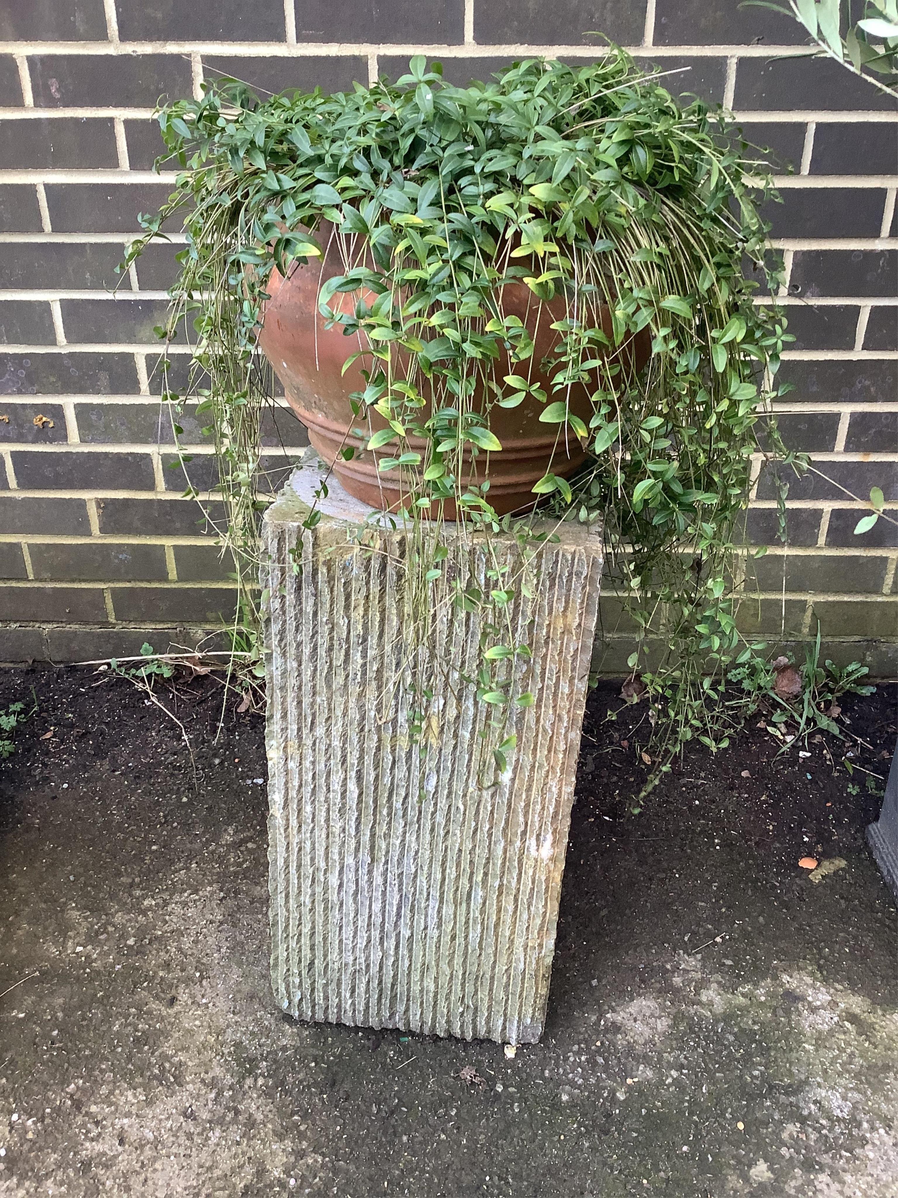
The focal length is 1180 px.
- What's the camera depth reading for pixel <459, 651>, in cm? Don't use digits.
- one hundred thirty centimetres
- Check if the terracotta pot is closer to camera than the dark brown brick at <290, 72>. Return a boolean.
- true
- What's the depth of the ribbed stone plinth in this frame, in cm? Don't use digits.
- one hundred forty-one centimetres
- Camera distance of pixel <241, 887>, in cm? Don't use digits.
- one hundred seventy-eight centimetres
